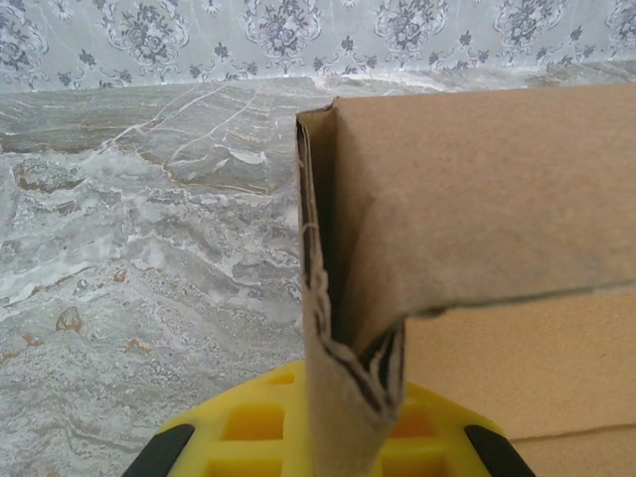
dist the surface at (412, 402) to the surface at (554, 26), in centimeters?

43.9 cm.

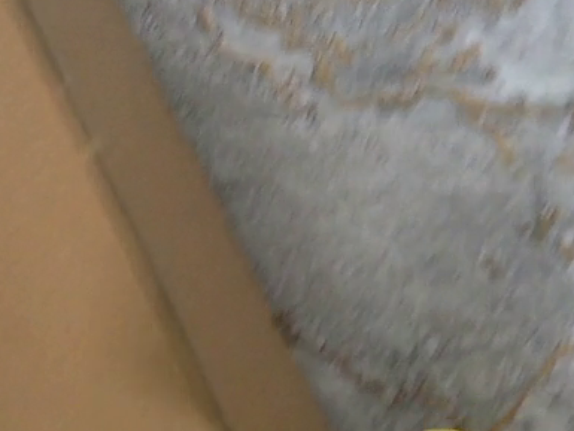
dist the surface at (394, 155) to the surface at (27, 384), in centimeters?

9.9 cm.

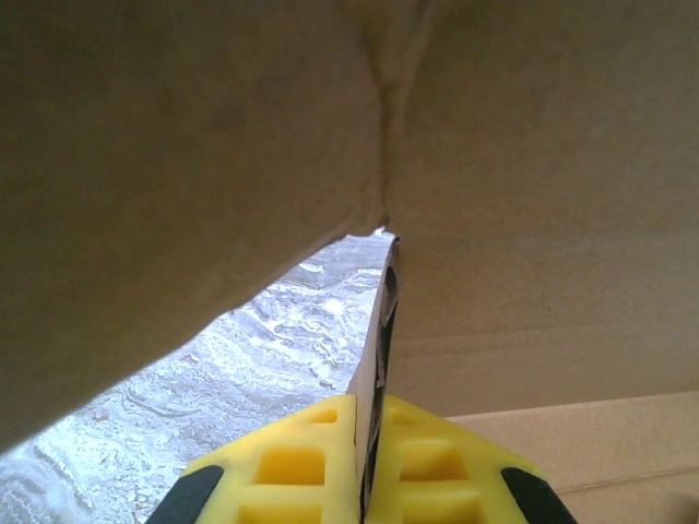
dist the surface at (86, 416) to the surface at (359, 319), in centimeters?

19.1 cm.

